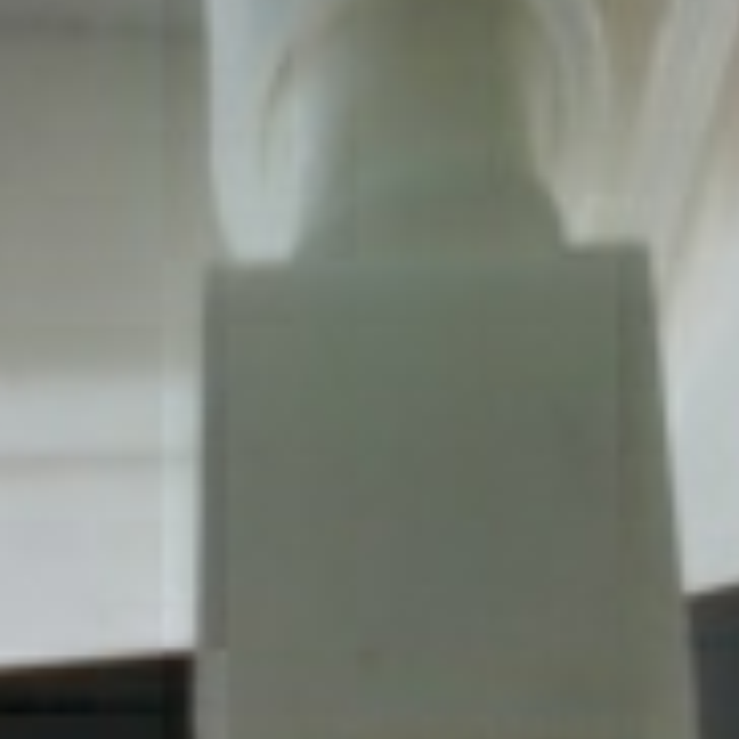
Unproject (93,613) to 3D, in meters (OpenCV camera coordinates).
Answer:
(-0.028, 0.014, 0.132)

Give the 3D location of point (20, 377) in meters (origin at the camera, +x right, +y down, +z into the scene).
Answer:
(-0.031, 0.000, 0.114)

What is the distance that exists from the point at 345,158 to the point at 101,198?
0.121 feet

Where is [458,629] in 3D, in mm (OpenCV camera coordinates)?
(5, 9, 79)

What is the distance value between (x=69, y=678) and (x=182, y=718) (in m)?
0.019

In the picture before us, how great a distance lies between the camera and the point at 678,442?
0.434 feet

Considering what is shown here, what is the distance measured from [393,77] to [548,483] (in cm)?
2.2

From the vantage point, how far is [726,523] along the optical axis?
141mm

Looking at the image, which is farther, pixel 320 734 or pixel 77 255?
pixel 77 255

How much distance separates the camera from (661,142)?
0.111 meters

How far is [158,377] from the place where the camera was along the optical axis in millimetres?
116

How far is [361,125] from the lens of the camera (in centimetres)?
9.2

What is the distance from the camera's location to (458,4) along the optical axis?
0.094m

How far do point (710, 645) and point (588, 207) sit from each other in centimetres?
11.8

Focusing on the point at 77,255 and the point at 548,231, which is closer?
the point at 548,231

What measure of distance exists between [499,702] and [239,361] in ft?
0.069

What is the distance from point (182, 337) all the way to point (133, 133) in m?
0.015

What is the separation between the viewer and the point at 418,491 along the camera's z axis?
8.1 centimetres

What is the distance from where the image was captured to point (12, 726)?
0.197m

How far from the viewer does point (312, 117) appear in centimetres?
9.6
